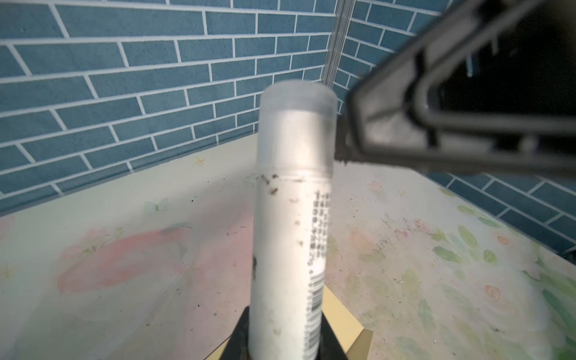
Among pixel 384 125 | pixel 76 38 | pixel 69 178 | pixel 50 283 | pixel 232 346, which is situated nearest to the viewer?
pixel 384 125

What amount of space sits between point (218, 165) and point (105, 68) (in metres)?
0.244

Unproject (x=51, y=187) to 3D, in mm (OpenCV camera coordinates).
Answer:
(-442, -20, 389)

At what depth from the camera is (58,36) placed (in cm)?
29.4

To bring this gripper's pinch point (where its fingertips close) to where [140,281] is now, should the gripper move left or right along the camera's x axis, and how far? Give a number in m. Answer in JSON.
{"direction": "left", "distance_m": 0.202}

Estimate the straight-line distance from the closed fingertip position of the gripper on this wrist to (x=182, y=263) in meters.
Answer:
0.274

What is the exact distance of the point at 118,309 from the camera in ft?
0.878

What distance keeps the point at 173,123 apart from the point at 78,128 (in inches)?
6.37

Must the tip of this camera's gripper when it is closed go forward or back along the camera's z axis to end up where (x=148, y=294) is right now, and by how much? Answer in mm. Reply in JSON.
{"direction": "forward", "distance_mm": 189}

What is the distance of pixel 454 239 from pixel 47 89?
767 millimetres

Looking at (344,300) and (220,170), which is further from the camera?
(220,170)

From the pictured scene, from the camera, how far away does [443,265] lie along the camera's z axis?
36.8 centimetres

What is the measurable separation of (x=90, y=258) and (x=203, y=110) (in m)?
0.356

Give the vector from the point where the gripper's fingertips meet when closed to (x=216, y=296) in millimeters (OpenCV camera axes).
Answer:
(-91, 82, 197)

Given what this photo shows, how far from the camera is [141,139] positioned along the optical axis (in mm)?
444

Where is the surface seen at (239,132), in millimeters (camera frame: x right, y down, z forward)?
(-123, -180, 608)

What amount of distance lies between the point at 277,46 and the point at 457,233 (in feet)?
1.936

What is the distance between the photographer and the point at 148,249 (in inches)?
12.89

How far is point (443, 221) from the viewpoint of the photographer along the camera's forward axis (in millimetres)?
444

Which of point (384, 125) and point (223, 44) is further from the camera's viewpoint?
point (223, 44)

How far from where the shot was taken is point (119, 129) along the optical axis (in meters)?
0.406

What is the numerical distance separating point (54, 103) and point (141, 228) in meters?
0.233

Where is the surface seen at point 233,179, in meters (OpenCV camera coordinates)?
(-0.106, -0.035, 0.455)

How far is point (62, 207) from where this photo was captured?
0.361m

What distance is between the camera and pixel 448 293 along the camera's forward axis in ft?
1.097

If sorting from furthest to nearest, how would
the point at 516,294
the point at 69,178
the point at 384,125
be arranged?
1. the point at 69,178
2. the point at 516,294
3. the point at 384,125

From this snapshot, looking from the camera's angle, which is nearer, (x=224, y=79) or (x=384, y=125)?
(x=384, y=125)
